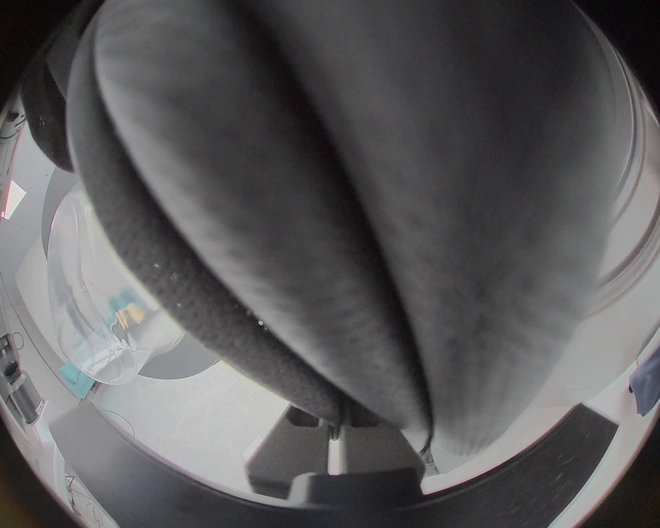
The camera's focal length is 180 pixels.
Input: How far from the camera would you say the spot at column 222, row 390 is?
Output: It's about 484 mm away.
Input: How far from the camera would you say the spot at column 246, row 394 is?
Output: It's about 442 mm away.
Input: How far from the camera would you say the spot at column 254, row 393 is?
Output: It's about 437 mm away.
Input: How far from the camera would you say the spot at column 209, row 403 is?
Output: It's about 448 mm away.
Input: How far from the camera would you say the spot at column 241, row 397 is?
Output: It's about 439 mm away.
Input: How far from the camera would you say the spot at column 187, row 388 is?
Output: It's about 540 mm away.
